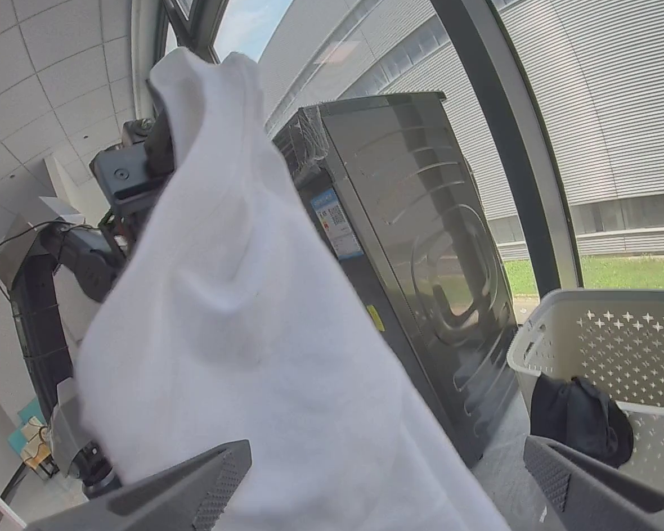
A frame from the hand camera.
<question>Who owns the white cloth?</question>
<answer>The photo can't show who owns the white cloth, so I can't tell.</answer>
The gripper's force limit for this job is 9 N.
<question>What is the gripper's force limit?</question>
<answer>The gripper's force limit is 9 N.</answer>
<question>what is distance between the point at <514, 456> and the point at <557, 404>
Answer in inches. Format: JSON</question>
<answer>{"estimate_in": 15.5}</answer>
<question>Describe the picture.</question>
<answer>A robot arm holds up a white cloth near a dark grey appliance and a light plastic basket with dark fabric in it, beside large windows.</answer>
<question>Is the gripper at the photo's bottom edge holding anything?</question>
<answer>No, its two jaws are apart with nothing visibly gripped between them.</answer>
